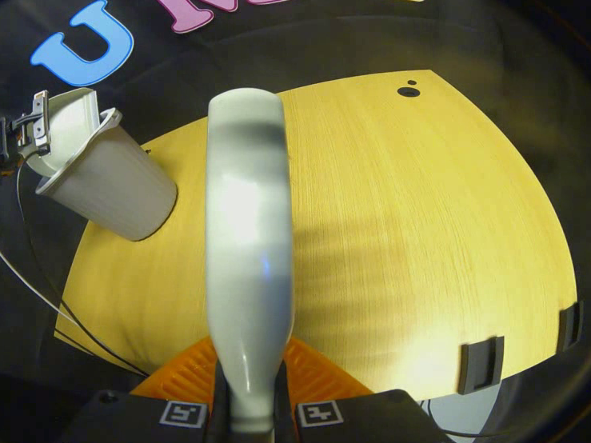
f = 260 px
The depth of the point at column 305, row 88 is 0.615 m.
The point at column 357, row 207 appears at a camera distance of 0.366 m.
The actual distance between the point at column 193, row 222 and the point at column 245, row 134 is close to 0.376 m.
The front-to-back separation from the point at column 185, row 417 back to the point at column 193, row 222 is 0.387 m.
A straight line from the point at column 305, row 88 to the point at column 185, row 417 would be 0.744 m long.
